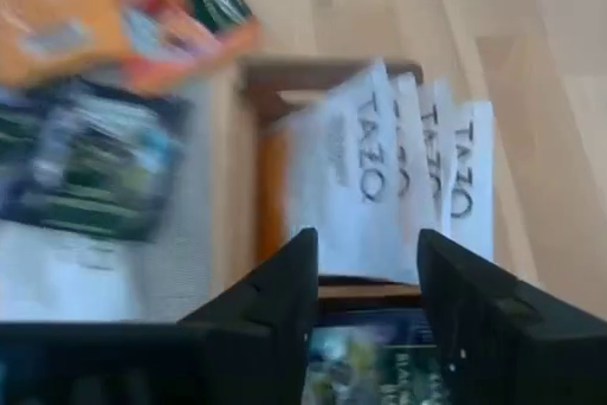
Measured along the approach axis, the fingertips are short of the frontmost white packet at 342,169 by 33 mm.
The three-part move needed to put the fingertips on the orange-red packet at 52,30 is 159 mm to the left, 66 mm up and 127 mm forward.
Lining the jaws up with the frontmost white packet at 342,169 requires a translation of 5 mm to the left and 16 mm up.
